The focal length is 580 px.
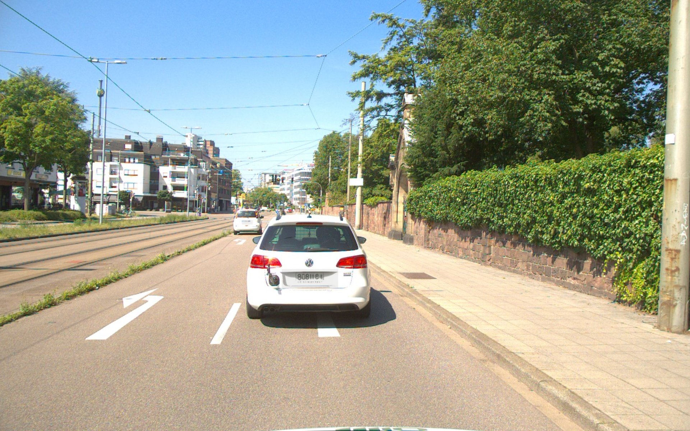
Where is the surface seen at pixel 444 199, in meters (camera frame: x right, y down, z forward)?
(3.06, -0.39, 18.90)

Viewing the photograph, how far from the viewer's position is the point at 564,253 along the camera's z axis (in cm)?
1147

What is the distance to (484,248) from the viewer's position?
52.8 ft

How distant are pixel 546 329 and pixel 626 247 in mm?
2241

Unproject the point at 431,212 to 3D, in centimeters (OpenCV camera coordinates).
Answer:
(295, 0, 2109)

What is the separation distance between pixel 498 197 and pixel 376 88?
15823mm

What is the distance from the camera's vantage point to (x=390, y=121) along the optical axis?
28.4 meters

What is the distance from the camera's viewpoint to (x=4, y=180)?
61.4 metres

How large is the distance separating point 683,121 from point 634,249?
12.3 metres

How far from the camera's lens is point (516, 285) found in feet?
36.2

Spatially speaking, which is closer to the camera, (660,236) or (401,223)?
(660,236)

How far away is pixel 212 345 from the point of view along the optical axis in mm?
6627

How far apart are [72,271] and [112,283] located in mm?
2814

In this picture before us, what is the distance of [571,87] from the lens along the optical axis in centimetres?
2033

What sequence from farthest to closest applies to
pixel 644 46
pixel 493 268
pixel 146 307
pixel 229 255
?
1. pixel 229 255
2. pixel 493 268
3. pixel 146 307
4. pixel 644 46

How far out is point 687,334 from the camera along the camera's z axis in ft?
22.5

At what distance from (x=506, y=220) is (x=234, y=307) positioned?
7413 mm

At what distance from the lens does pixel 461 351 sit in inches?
247

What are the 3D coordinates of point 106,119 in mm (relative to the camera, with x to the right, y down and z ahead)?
(-15815, -5741, 37653)

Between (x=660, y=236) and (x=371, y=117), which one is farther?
(x=371, y=117)

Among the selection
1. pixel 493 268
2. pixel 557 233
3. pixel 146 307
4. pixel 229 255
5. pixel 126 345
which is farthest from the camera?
pixel 229 255

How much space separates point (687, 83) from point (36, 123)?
158 feet

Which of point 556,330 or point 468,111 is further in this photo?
point 468,111
